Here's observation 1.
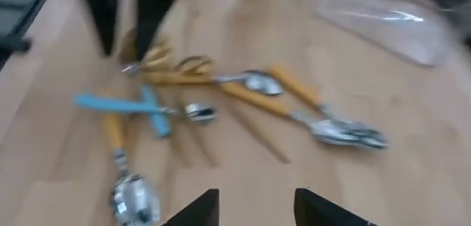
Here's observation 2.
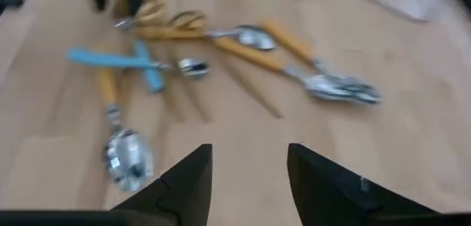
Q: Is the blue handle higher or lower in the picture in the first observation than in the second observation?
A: lower
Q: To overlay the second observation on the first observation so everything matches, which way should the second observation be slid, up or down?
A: down
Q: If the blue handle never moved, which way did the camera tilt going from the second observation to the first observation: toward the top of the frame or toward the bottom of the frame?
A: toward the top of the frame
